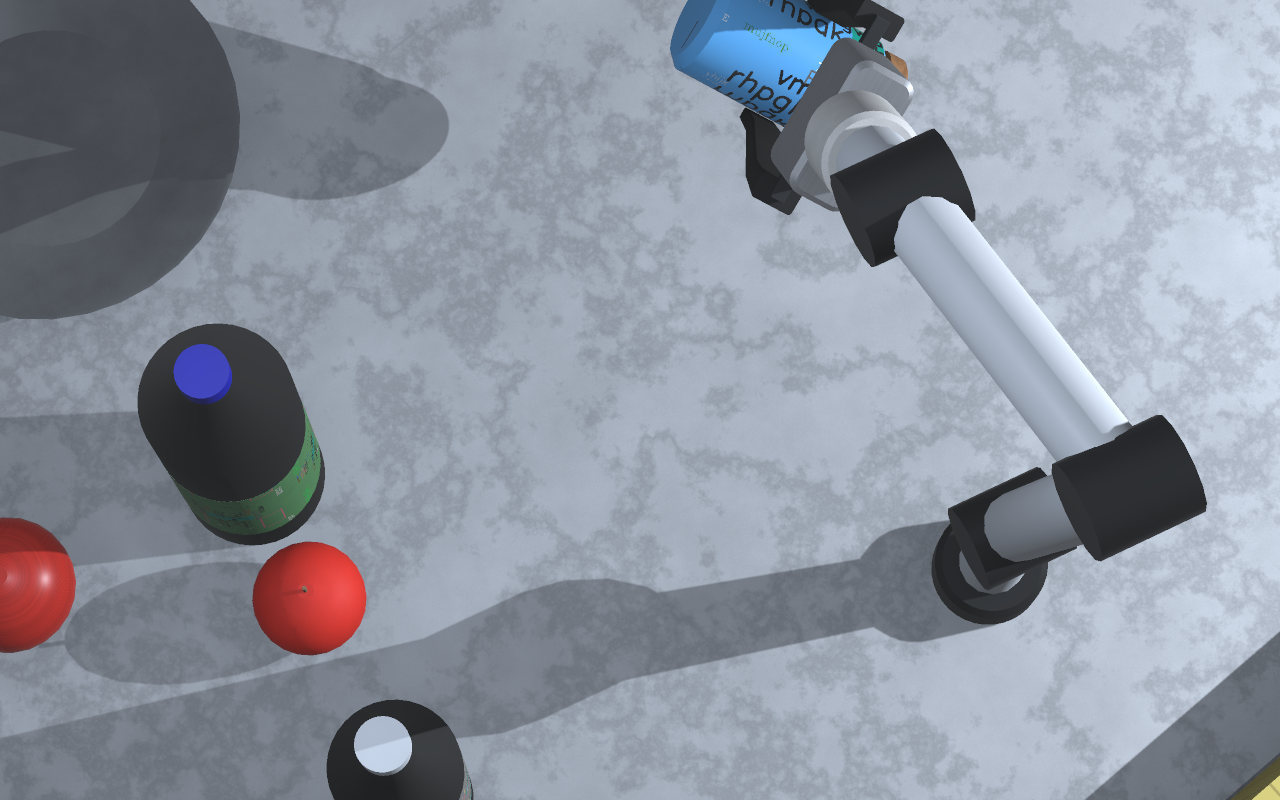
5 meters: is the bottle seen at <396, 756> farther than that from the camera?
Answer:
No.
camera to the spot at <69, 11> distance pls
(in m) Use a full sentence.
Answer:
The spot at <69, 11> appears at a camera distance of 2.42 meters.
distance camera the spot at <607, 324>
(in m) Use a full sentence.
Answer:
The estimated depth of the spot at <607, 324> from the camera is 2.39 meters.
4 meters: is the spot at <217, 161> farther than that from the camera?
Answer:
No.
How much distance separates the camera from the spot at <639, 474>? (in m) Use a full sentence.
Answer:
The z-distance from the camera to the spot at <639, 474> is 2.38 meters.
Give the depth of the spot at <475, 399> relative to the camera. (in m) Use a full sentence.
Answer:
Along the camera's viewing axis, the spot at <475, 399> is 2.38 meters out.
So how far away from us is the spot at <228, 79> in this picture? (in m) Use a full sentence.
Answer:
The z-distance from the camera to the spot at <228, 79> is 2.40 meters.
distance from camera to the spot at <120, 11>? (in m) Use a full sentence.
Answer:
Relative to the camera, the spot at <120, 11> sits at a depth of 2.42 meters.
